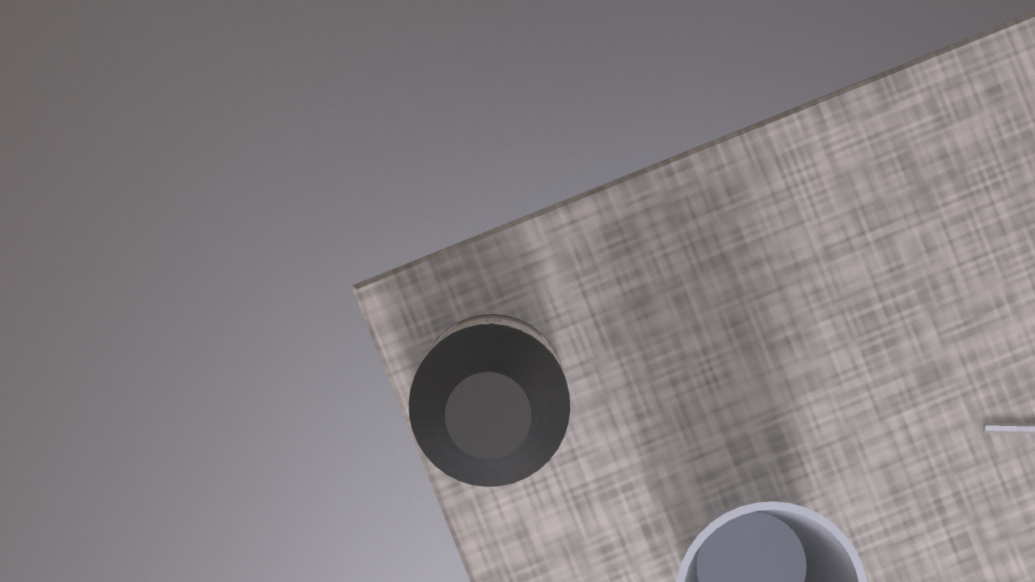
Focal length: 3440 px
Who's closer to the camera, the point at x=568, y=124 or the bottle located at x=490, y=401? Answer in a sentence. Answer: Between the point at x=568, y=124 and the bottle located at x=490, y=401, the one more in the foreground is the bottle located at x=490, y=401.
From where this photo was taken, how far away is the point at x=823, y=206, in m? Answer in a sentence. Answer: The point at x=823, y=206 lies at roughly 1.36 metres from the camera.
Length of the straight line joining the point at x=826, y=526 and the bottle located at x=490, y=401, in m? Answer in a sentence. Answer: Between the point at x=826, y=526 and the bottle located at x=490, y=401, the distance is 0.15 metres.
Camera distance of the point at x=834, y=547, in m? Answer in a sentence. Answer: The distance between the lens and the point at x=834, y=547 is 1.27 metres.
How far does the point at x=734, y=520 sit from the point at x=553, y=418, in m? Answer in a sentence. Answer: The actual distance between the point at x=553, y=418 and the point at x=734, y=520 is close to 0.16 metres.
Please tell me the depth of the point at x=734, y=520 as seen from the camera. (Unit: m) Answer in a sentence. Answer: In camera coordinates, the point at x=734, y=520 has a depth of 1.36 metres.
